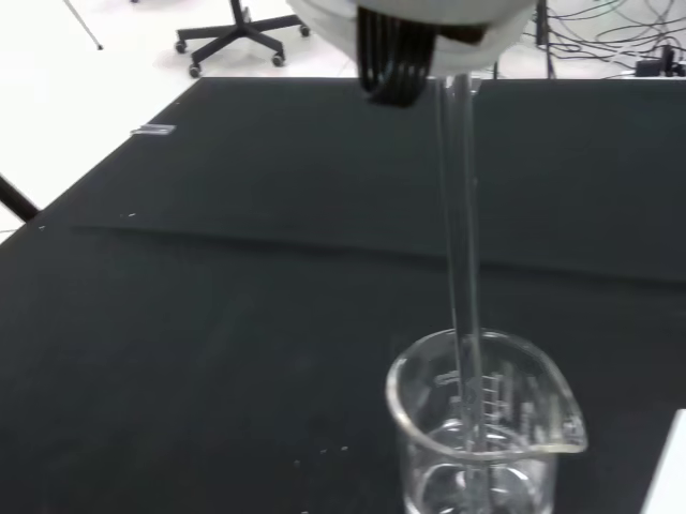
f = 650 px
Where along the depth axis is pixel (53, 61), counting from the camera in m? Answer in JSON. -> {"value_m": 3.29}
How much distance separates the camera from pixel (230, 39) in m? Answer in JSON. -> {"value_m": 2.94}
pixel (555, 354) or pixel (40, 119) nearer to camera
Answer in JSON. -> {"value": "pixel (555, 354)"}
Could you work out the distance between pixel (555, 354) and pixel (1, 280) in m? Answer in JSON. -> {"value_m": 0.42}
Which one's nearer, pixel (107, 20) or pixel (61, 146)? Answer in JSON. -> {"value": "pixel (61, 146)"}
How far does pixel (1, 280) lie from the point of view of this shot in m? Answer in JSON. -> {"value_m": 0.53}
